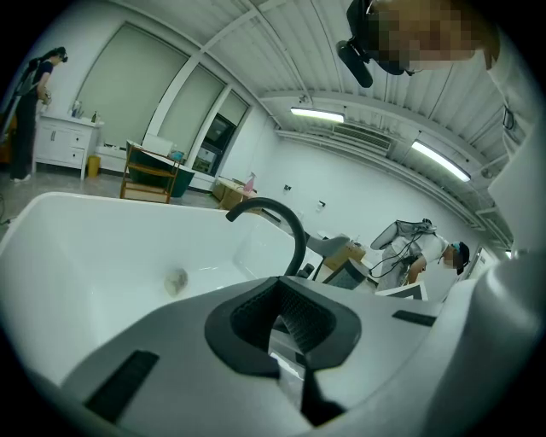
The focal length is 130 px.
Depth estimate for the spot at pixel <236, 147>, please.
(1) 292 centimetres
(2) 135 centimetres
1
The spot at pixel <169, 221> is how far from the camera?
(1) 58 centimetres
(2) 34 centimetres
1
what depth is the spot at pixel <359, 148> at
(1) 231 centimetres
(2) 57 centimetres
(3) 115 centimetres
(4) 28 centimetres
1
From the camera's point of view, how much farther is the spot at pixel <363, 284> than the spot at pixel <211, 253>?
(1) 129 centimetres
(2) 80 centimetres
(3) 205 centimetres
1
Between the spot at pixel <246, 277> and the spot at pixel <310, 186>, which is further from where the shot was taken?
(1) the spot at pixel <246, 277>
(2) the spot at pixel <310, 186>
2
